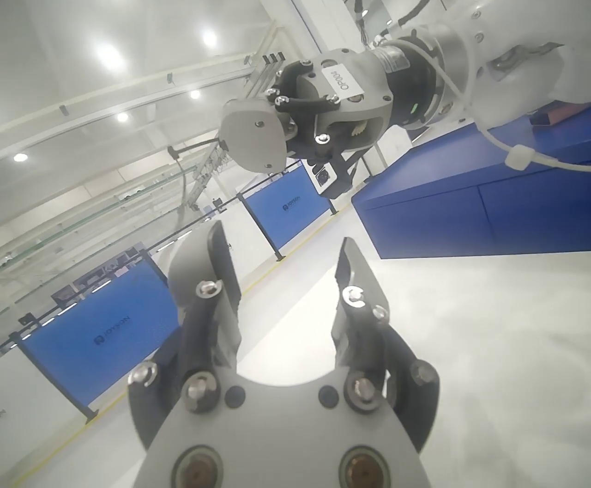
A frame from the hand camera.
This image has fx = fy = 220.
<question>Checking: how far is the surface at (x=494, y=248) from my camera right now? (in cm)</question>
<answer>43.1 cm</answer>
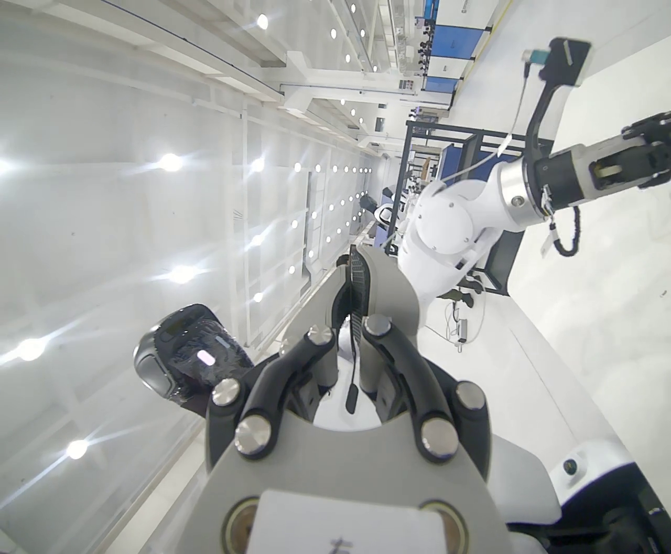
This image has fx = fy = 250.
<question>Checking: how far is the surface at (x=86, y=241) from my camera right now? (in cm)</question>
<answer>312.0 cm</answer>
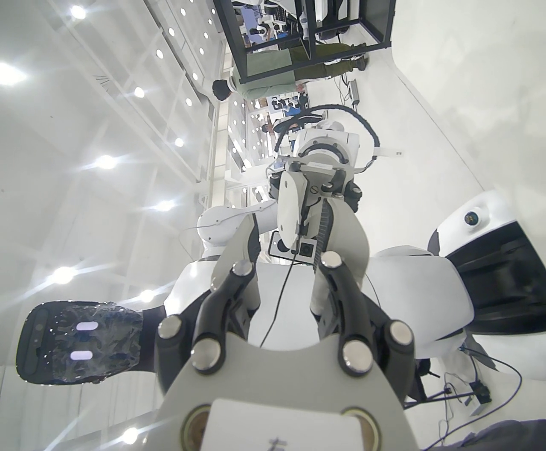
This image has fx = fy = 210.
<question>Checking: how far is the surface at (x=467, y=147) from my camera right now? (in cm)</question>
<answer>28.4 cm</answer>
